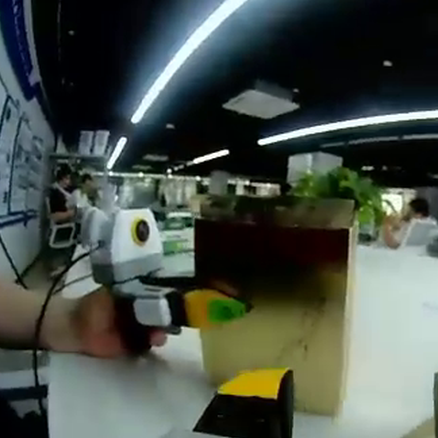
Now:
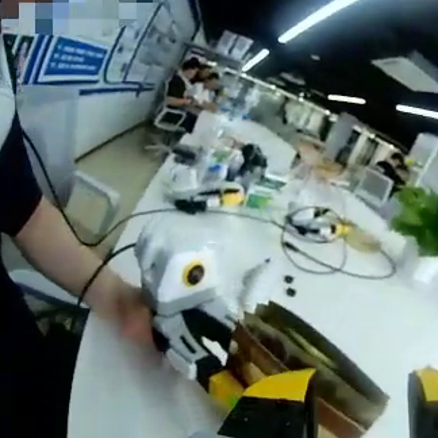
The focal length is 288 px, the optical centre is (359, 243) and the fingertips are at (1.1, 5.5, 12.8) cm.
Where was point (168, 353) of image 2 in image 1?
[135, 304]
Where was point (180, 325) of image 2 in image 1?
[140, 285]
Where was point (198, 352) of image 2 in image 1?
[163, 290]
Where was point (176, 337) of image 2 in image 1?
[139, 291]
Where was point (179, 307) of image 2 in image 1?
[134, 272]
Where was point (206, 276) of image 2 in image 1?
[151, 235]
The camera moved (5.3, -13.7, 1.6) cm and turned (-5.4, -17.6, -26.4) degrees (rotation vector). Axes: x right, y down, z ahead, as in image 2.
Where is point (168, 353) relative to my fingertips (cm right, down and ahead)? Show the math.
Same point in image 1: (135, 304)
Lens distortion: too large to triangulate
Depth by eye ≈ 20.5 cm
Right of the camera ≈ -17.5 cm
Down from the camera ≈ 10.1 cm
From the fingertips = (right, down, depth) − fingertips = (-17.5, 10.1, 20.5) − (1.1, 5.5, 12.8) = (-18.6, 4.6, 7.7) cm
Is that point where the fingertips would close? no
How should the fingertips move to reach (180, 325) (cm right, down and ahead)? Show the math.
Same point in image 1: (140, 285)
Lens distortion: too large to triangulate
Depth by eye ≈ 23.1 cm
Right of the camera ≈ -17.4 cm
Down from the camera ≈ 8.0 cm
From the fingertips = (right, down, depth) − fingertips = (-17.4, 8.0, 23.1) − (1.1, 5.5, 12.8) = (-18.5, 2.5, 10.3) cm
Is that point where the fingertips would close? no
